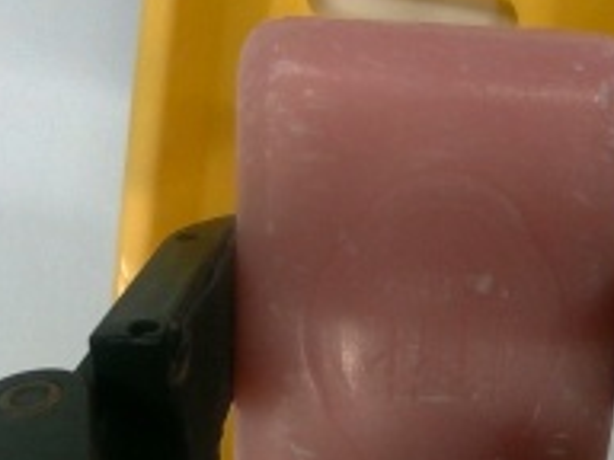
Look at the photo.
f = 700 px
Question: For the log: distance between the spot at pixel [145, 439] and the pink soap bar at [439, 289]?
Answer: Just about 3.8 centimeters.

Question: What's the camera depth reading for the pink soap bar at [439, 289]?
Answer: 8.4 centimeters or so.

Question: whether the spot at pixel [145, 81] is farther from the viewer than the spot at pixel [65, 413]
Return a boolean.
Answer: True

